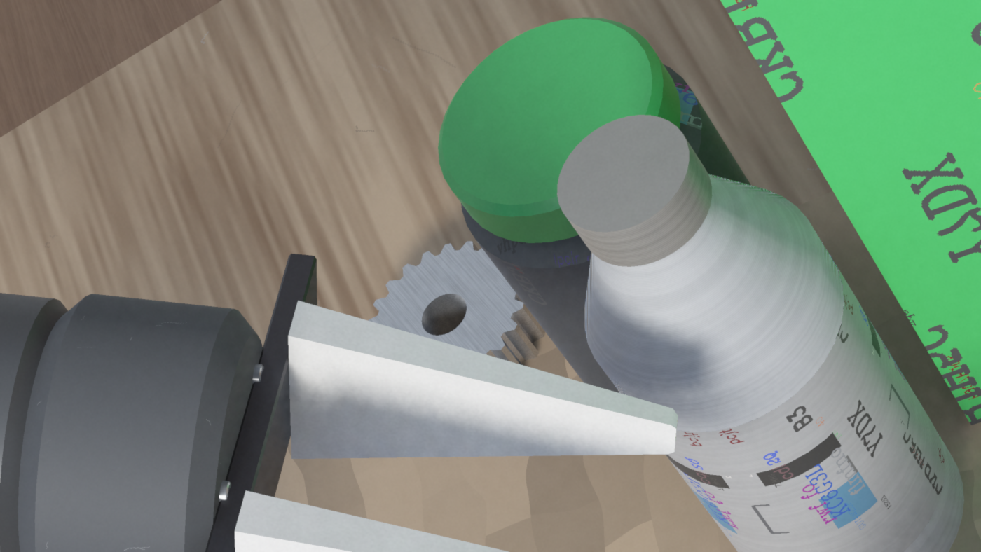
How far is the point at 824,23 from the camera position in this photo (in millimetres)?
620

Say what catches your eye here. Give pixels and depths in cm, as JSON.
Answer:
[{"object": "bottle", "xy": [752, 354], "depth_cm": 64.1}]

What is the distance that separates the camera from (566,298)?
72.1 centimetres

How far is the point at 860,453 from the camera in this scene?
677mm

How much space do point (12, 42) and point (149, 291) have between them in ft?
5.060

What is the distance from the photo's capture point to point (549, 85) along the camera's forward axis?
2.349 ft

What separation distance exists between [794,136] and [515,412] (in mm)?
223

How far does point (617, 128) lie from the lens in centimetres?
63.7

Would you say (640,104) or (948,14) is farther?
(640,104)

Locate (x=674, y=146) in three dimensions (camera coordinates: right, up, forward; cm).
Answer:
(3.8, 2.7, 62.7)

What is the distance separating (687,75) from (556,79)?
0.132m

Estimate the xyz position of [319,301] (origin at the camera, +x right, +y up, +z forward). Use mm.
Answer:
(-49, -7, 854)

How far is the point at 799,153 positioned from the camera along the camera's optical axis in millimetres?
808

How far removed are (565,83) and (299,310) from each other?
4.99 inches

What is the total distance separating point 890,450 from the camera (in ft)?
2.248

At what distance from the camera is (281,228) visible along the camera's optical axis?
2.878 ft

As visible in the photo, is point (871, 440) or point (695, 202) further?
point (871, 440)

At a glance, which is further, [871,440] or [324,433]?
[871,440]
